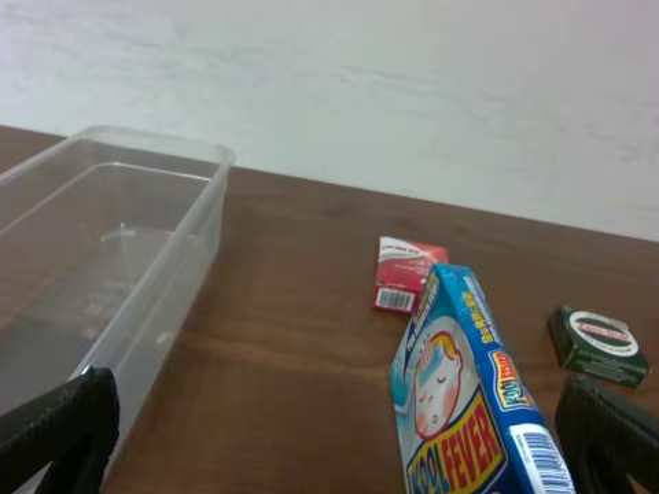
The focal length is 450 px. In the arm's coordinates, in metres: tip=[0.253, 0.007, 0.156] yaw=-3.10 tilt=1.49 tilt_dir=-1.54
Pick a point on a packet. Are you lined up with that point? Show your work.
Packet: at (475, 441)
Where the gripper would land, going straight down: below the image
Gap right in the image ≈ 0.075 m
Gap up in the image ≈ 0.065 m
Image right, in the arm's axes = (cos(yaw), sin(yaw)) = (cos(-3.10), sin(-3.10)) = (-0.999, -0.042)
Image up, in the arm's axes = (-sin(yaw), cos(yaw)) = (0.042, -0.999)
Move = gap right × image right + gap up × image up = 0.075 × (-0.999, -0.042) + 0.065 × (0.042, -0.999) = (-0.072, -0.068) m
Target = tip + move = (0.253, 0.007) + (-0.072, -0.068) = (0.181, -0.061) m
Length of the move = √((-0.072)² + (-0.068)²) = 0.099 m
Lined up (within 0.02 m)? 0.099 ≥ 0.02, so no
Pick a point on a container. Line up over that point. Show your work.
Container: at (55, 265)
Where the gripper would land, going straight down: below the image
Gap right in the image ≈ -0.212 m
Gap up in the image ≈ 0.238 m
Image right, in the arm's axes = (cos(yaw), sin(yaw)) = (cos(-3.10), sin(-3.10)) = (-0.999, -0.042)
Image up, in the arm's axes = (-sin(yaw), cos(yaw)) = (0.042, -0.999)
Move = gap right × image right + gap up × image up = -0.212 × (-0.999, -0.042) + 0.238 × (0.042, -0.999) = (0.222, -0.229) m
Target = tip + move = (0.253, 0.007) + (0.222, -0.229) = (0.475, -0.222) m
Length of the move = √(0.222² + (-0.229)²) = 0.319 m
Lined up before moving (within 0.02 m)? 0.319 ≥ 0.02, so no
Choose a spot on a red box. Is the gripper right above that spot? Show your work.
Red box: at (405, 258)
Where the gripper would land, going straight down: below the image
Gap right in the image ≈ 0.080 m
Gap up in the image ≈ 0.291 m
Image right, in the arm's axes = (cos(yaw), sin(yaw)) = (cos(-3.10), sin(-3.10)) = (-0.999, -0.042)
Image up, in the arm's axes = (-sin(yaw), cos(yaw)) = (0.042, -0.999)
Move = gap right × image right + gap up × image up = 0.080 × (-0.999, -0.042) + 0.291 × (0.042, -0.999) = (-0.068, -0.294) m
Target = tip + move = (0.253, 0.007) + (-0.068, -0.294) = (0.185, -0.287) m
Length of the move = √((-0.068)² + (-0.294)²) = 0.302 m
Lined up (within 0.02 m)? 0.302 ≥ 0.02, so no
